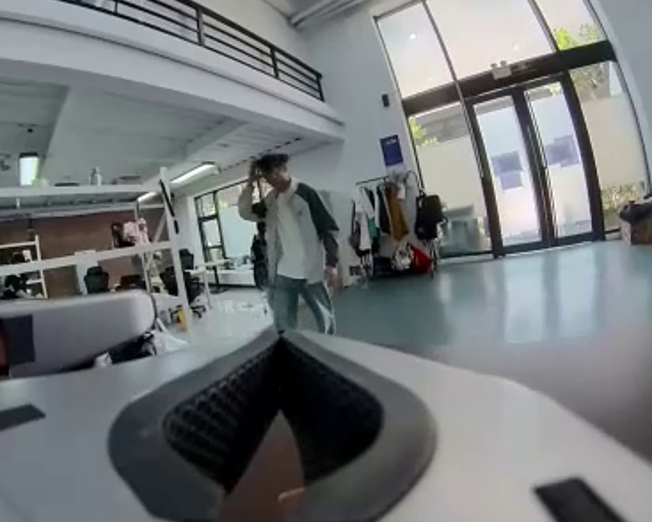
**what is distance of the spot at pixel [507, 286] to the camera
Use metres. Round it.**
2.8

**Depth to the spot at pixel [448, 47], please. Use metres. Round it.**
3.2

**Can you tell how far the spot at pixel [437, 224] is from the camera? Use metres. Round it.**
3.6

